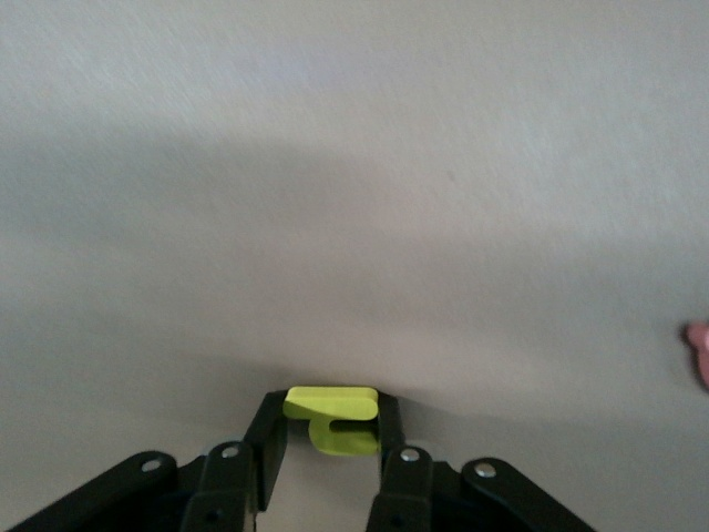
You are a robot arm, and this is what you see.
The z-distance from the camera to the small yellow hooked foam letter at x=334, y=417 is 14.6 cm.
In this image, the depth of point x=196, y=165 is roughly 14.1 cm.
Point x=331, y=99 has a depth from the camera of 13.5 cm.
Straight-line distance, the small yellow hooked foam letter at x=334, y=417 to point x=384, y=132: 9.6 cm.
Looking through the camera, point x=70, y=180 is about 14.5 cm away.
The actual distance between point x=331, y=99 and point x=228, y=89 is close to 3.3 cm.
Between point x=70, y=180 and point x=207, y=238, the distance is 5.0 cm.
